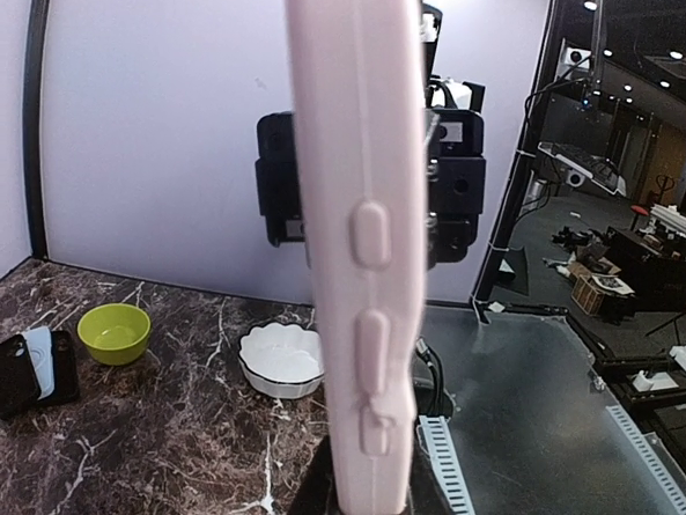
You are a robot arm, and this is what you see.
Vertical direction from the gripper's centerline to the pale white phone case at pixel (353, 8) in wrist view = up
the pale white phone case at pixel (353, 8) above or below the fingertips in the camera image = above
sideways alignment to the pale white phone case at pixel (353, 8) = left by 3 mm
